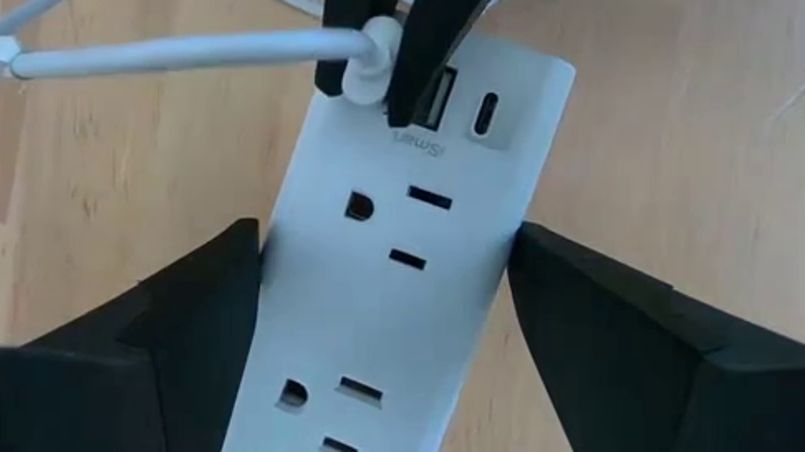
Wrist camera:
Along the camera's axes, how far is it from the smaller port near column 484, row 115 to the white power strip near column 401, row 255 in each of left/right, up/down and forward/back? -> left 1.5 cm; down 2.7 cm; forward 0.3 cm
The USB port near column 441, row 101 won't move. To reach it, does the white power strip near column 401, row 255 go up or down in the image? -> up
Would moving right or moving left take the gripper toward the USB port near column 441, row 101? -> right
